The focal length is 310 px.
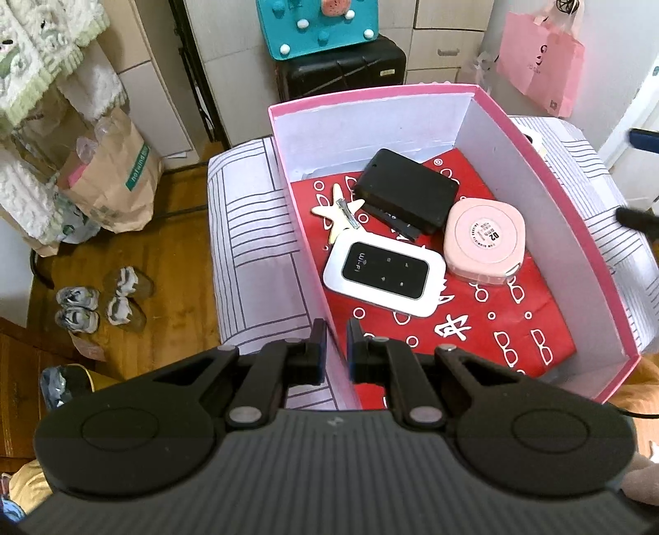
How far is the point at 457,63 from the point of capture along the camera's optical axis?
3.220 ft

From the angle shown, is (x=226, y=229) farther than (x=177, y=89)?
No

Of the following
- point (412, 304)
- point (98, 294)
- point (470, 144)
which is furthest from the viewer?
point (98, 294)

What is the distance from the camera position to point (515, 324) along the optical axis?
22.8 centimetres

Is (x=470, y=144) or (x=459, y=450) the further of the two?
(x=470, y=144)

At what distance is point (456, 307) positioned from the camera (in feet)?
0.796

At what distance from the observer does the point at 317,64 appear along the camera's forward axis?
660 mm

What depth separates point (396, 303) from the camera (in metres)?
0.240

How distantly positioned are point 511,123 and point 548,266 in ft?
0.441

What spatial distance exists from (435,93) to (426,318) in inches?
7.99

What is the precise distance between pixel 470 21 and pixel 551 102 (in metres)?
0.461

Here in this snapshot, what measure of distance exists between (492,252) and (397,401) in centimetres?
20.7

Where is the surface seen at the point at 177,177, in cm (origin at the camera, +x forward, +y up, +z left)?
(112.8, 32.2, 63.5)

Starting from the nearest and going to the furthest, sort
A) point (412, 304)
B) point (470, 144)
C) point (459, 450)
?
point (459, 450)
point (412, 304)
point (470, 144)

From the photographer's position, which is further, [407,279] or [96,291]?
[96,291]

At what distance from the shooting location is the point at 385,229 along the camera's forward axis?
27.8 cm

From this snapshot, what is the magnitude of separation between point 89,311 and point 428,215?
1.120 meters

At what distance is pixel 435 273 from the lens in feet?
0.807

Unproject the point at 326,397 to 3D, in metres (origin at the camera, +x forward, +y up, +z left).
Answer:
(0.219, -0.109, 0.004)

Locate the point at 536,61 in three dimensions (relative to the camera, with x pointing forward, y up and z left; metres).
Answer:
(0.638, 0.593, -0.625)

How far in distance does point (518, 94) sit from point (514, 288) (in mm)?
987

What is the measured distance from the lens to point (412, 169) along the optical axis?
0.284 metres

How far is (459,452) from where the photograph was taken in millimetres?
46
